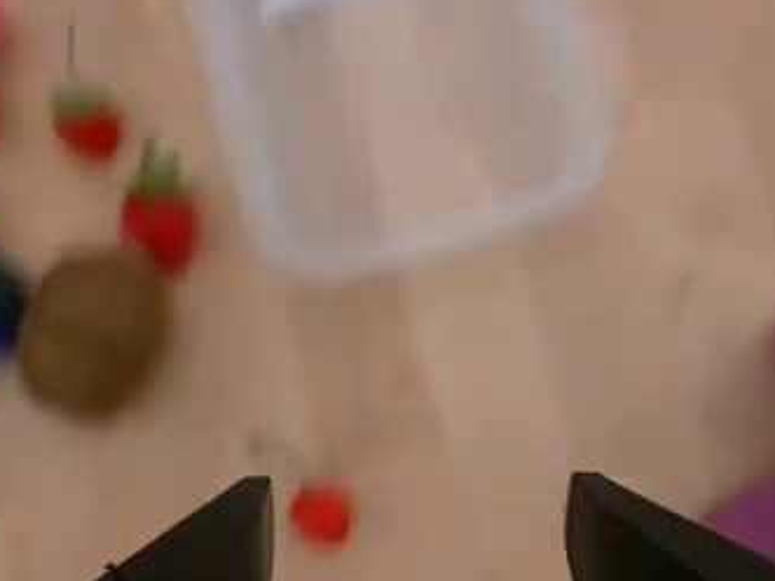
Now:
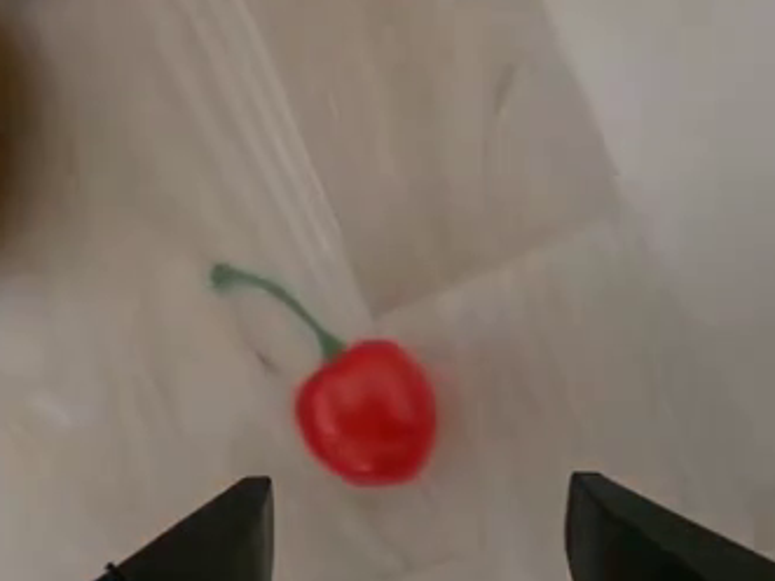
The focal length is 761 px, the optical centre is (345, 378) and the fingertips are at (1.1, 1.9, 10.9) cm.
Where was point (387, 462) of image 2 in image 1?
[330, 536]
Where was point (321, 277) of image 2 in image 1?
[301, 448]
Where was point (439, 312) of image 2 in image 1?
[359, 471]
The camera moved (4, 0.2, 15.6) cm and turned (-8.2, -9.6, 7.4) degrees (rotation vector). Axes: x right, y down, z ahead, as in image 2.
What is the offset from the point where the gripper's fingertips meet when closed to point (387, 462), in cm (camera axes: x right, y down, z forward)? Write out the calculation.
Match in image 1: (330, 536)
Lens distortion: small
With the camera's turn undone = (330, 536) rotated by (8.2, 9.6, -7.4) degrees = (471, 419)
Disparity in x = 471 − 387 = 84 px
Pixels from centre = 471 − 345 = 126 px
Depth = (focal length × move right − pixels from centre × move ahead) / disparity = (761 × 4 − 126 × 15.6) / 84 = (3044 − 1965.6) / 84 = 1078.4 / 84 = 12.8 cm
Right of the camera = (x − centre x) × depth / focal length = (387 − 345) × 12.8 / 761 = 0.7 cm
Down from the camera = (y − centre y) × depth / focal length = (462 − 378) × 12.8 / 761 = 1.4 cm
Offset = (right, down, depth) − fingertips = (0.7, 1.4, 12.8) − (1.1, 1.9, 10.9) = (-0.4, -0.5, 1.9) cm
Would the fingertips close on that exact spot? no
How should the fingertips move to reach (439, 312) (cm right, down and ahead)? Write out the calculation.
Match in image 1: (359, 471)
Lens distortion: small
With the camera's turn undone = (359, 471) rotated by (8.2, 9.6, -7.4) degrees = (492, 351)
Disparity in x = 492 − 439 = 53 px
Pixels from centre = 492 − 345 = 147 px
Depth = (focal length × move right − pixels from centre × move ahead) / disparity = (761 × 4 − 147 × 15.6) / 53 = (3044 − 2293.2) / 53 = 750.8 / 53 = 14.2 cm
Right of the camera = (x − centre x) × depth / focal length = (439 − 345) × 14.2 / 761 = 1.8 cm
Down from the camera = (y − centre y) × depth / focal length = (312 − 378) × 14.2 / 761 = -1.2 cm
Offset = (right, down, depth) − fingertips = (1.8, -1.2, 14.2) − (1.1, 1.9, 10.9) = (0.7, -3.1, 3.3) cm
Would the fingertips close on that exact spot? no
